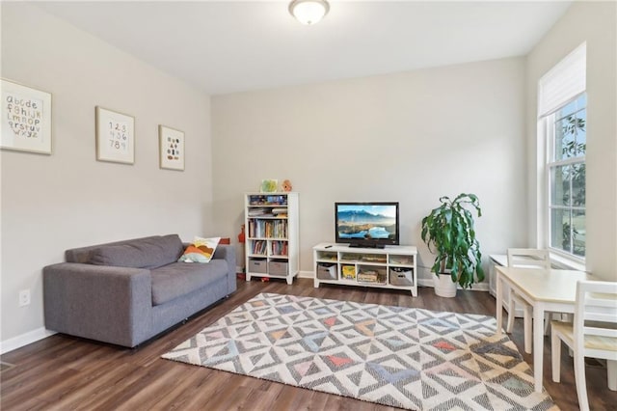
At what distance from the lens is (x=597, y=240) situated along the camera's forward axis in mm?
2172

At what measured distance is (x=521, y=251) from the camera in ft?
8.57

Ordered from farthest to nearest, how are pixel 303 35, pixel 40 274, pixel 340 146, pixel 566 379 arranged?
pixel 340 146
pixel 303 35
pixel 40 274
pixel 566 379

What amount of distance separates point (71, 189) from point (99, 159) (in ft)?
1.35

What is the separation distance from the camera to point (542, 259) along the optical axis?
8.54 feet

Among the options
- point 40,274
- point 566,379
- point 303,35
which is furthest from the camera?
point 303,35

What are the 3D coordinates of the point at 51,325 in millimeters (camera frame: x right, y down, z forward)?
(-2218, 1036, 2521)

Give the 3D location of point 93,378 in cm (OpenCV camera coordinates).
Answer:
(-144, 116, 196)

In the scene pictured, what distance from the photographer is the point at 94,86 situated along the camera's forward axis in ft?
9.78

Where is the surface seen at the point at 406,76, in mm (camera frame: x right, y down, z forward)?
(1317, -1732, 3930)

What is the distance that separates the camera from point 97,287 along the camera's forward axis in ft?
7.70

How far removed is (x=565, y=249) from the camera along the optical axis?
287 cm

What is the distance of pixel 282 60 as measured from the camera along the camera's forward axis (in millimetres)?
3572

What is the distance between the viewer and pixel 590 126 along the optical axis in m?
2.26

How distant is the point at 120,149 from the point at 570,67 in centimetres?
452

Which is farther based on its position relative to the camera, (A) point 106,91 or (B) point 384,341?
(A) point 106,91

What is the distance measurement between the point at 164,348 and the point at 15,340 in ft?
3.92

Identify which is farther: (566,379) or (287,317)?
(287,317)

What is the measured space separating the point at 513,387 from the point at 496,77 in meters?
3.42

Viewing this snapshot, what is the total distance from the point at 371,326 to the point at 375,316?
0.23 meters

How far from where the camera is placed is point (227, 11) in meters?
2.59

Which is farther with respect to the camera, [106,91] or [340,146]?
[340,146]

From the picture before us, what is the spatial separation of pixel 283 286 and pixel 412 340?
199cm
